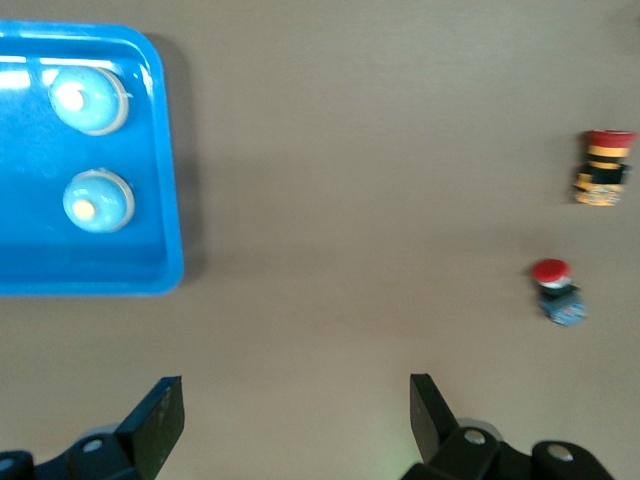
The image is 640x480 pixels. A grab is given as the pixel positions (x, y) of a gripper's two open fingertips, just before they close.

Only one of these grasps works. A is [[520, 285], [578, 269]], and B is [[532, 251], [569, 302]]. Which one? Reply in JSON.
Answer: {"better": "A", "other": "finger_hits_object"}

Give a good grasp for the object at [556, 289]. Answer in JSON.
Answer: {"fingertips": [[529, 299], [578, 279]]}

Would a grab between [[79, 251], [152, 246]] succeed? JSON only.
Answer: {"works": false, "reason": "misses"}

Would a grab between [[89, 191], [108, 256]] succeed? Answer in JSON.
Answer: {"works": false, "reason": "finger_hits_object"}

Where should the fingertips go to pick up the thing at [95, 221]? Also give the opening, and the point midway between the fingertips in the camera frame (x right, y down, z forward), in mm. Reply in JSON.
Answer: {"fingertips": [[81, 163], [126, 235]], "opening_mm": 84, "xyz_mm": [-227, -43, 400]}

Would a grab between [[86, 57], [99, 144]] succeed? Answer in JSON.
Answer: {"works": true}

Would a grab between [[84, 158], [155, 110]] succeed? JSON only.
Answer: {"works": false, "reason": "slips"}

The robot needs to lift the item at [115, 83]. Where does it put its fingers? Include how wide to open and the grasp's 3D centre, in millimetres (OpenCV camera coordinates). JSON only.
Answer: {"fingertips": [[88, 54], [102, 146]], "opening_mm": 83, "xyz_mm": [-218, -134, 368]}

